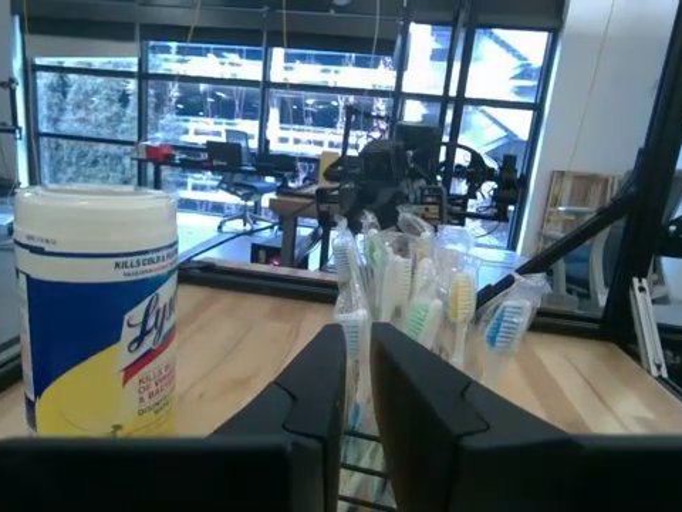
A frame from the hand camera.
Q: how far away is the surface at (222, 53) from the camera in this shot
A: 458.9cm
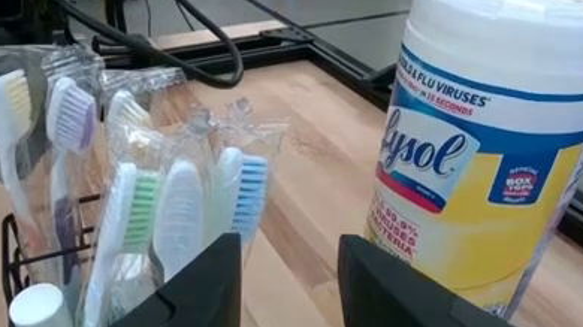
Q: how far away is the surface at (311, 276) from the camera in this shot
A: 36.6cm
